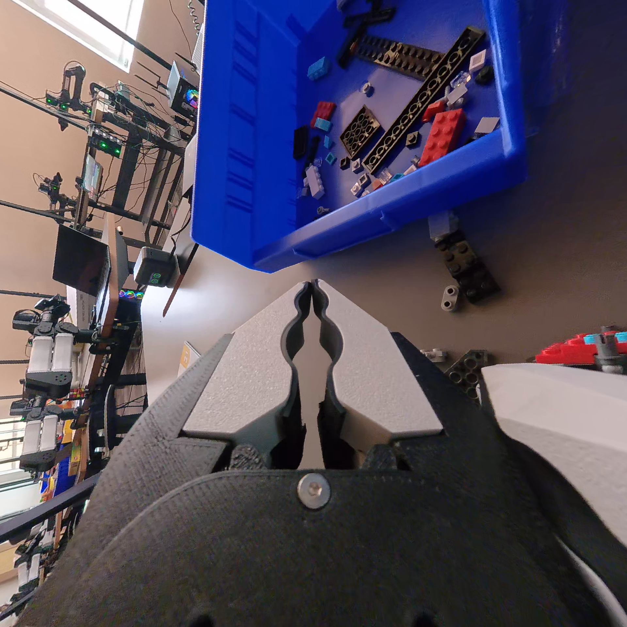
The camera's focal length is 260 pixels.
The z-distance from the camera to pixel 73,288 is 1.4 meters.
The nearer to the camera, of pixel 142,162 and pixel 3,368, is pixel 142,162.
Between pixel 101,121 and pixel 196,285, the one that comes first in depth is pixel 196,285.
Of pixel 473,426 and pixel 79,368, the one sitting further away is pixel 79,368.
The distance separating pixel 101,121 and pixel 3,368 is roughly 3.9 meters.
